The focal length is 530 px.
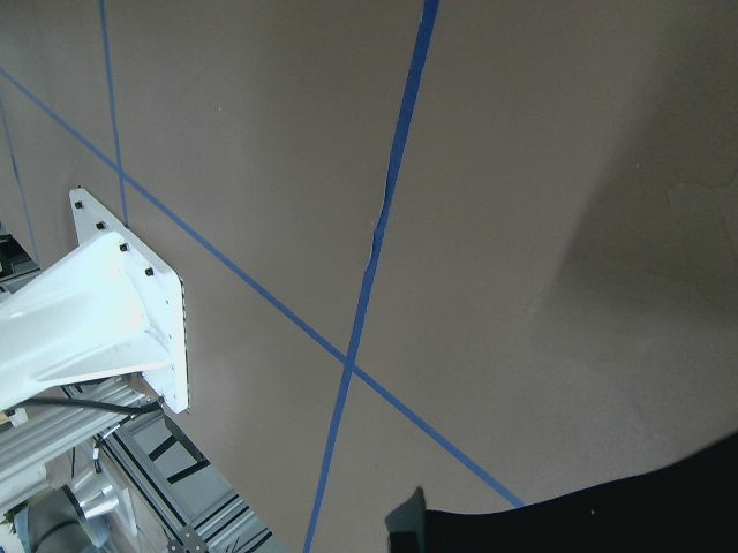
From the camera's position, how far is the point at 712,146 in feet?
0.750

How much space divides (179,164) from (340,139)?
238 millimetres

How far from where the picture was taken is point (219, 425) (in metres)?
0.727

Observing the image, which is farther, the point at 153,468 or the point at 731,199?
the point at 153,468

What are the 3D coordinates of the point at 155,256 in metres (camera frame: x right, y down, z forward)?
(-0.263, -0.022, 0.653)

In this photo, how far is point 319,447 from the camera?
1.845 feet

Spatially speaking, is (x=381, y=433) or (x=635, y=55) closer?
(x=635, y=55)

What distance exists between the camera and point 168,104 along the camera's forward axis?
1.672 ft

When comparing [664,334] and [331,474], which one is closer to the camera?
[664,334]

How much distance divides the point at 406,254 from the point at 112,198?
48.2 centimetres

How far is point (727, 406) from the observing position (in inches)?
10.46

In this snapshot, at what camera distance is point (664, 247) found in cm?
25.7

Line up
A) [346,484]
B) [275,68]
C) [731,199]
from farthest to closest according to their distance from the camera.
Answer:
1. [346,484]
2. [275,68]
3. [731,199]

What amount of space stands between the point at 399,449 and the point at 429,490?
42 mm

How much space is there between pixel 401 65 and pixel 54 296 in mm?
546

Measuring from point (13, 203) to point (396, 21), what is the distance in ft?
3.241

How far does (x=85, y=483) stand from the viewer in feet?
4.865

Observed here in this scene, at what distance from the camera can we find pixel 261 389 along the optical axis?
23.73 inches

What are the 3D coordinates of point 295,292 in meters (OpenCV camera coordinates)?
(-0.067, 0.016, 0.483)

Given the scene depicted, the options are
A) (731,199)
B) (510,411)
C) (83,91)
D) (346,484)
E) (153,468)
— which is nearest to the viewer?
(731,199)

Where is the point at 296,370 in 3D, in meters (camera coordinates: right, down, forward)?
(-0.072, 0.096, 0.533)

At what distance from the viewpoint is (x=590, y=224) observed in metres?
0.277

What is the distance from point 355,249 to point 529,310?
143 millimetres
